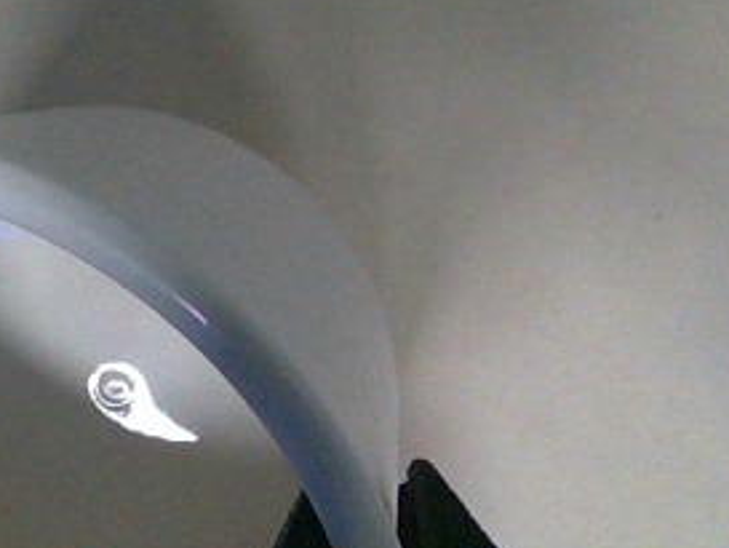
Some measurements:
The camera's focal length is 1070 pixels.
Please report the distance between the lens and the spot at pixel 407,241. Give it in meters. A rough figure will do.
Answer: 0.17
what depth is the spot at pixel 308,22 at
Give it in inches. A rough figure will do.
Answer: 7
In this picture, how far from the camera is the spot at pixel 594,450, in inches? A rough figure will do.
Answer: 7
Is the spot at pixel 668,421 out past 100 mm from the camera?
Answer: Yes.
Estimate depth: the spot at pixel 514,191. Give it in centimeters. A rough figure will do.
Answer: 17
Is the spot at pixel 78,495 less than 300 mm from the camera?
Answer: Yes.
